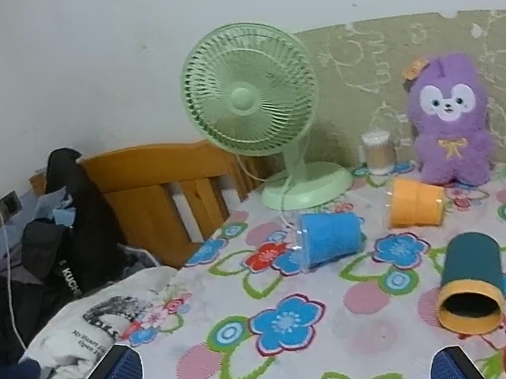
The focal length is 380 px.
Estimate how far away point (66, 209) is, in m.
0.970
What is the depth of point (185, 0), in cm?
65.6
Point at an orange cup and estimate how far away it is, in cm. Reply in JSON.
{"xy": [415, 204], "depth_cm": 47.8}
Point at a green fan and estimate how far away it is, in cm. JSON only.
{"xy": [252, 97], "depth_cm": 51.2}
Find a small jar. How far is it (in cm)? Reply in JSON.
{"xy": [377, 152], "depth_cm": 66.8}
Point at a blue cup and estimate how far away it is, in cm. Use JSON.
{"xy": [328, 239], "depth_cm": 46.2}
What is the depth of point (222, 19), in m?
0.661
